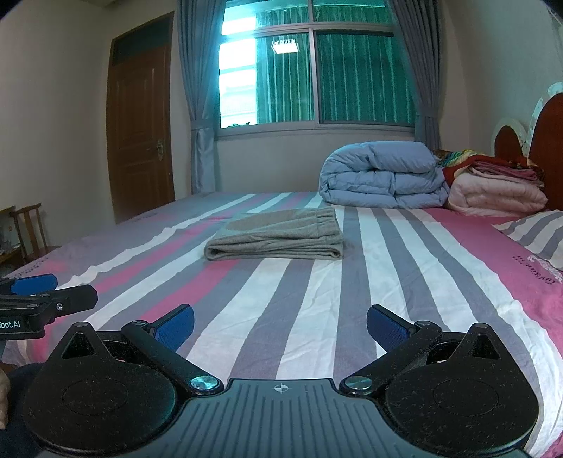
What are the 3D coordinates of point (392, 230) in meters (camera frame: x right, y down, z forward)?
(0.288, -0.031, 0.654)

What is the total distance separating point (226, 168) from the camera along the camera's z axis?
1940 millimetres

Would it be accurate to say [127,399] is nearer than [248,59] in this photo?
Yes

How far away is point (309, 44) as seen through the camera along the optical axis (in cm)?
160.7

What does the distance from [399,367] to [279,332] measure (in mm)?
246

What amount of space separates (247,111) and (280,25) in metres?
0.810

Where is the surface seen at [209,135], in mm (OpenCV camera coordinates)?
(-561, -797, 1795)

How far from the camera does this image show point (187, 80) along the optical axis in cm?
164.0

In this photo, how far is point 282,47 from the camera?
1668 millimetres

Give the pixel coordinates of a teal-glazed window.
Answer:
(317,78)

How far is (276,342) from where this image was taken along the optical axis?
0.275m

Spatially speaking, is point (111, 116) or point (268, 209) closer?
point (268, 209)

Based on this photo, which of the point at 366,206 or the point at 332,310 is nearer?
the point at 332,310

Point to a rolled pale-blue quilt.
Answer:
(382, 174)

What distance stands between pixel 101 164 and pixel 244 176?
1.518 metres

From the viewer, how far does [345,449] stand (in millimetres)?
36

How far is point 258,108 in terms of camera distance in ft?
6.127

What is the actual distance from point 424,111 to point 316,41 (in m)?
0.980

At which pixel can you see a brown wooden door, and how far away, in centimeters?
(141, 120), 190.2 centimeters

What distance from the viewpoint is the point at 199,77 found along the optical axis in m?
1.624
